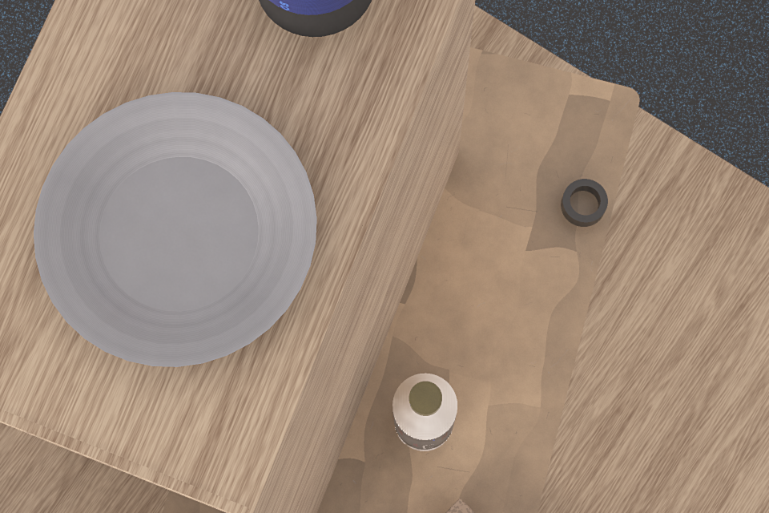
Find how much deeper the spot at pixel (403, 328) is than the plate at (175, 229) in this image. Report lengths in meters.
0.48
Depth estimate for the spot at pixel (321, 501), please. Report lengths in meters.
1.42
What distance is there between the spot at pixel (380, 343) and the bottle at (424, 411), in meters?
0.18
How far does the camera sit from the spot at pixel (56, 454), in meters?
1.43
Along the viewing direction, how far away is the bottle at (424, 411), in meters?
1.26
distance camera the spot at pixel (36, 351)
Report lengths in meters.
0.96
